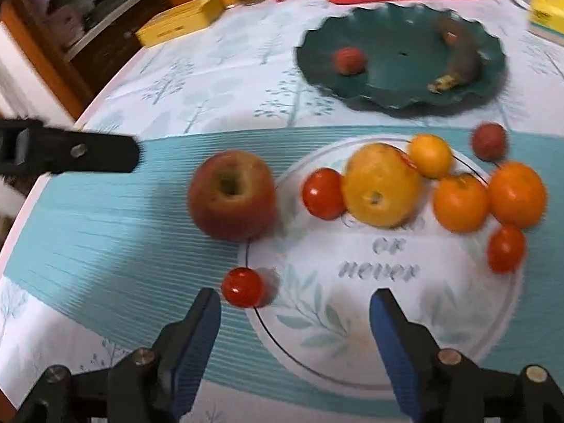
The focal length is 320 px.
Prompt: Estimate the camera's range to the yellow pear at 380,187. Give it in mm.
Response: 186 mm

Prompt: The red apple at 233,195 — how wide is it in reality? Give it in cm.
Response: 6.1 cm

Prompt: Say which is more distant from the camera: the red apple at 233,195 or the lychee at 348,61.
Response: the lychee

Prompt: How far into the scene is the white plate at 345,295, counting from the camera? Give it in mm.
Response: 198 mm

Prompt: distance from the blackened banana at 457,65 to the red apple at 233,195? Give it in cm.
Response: 24.8 cm

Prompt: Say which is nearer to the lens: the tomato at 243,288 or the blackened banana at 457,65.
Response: the tomato

